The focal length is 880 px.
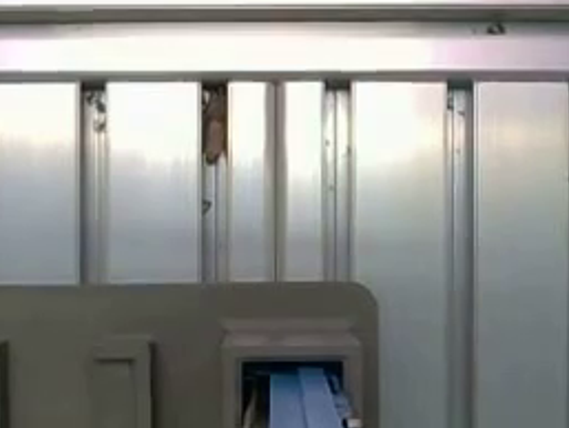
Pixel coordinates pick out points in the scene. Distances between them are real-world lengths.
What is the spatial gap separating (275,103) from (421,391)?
106 mm

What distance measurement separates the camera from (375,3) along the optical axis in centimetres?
28.7

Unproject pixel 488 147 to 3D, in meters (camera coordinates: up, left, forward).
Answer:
(0.022, -0.066, 0.289)

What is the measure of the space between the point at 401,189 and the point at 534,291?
0.180 feet

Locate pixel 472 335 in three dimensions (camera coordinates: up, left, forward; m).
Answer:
(-0.040, -0.062, 0.289)

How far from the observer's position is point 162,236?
286mm

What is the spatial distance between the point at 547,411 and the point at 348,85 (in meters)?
0.125

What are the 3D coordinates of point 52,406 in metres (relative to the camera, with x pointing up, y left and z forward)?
(-0.061, 0.074, 0.275)

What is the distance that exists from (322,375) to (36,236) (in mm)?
112

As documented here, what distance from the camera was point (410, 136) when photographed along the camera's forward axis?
0.289 metres

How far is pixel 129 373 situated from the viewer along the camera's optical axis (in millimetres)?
269

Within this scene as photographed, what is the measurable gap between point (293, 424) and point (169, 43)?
0.504ft

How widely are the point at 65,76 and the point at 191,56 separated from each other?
4.2 centimetres

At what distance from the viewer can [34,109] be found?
0.287m

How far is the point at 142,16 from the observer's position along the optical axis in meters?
0.288

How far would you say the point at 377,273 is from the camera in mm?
288

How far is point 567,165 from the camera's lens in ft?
0.949

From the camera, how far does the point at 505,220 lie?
28.9cm
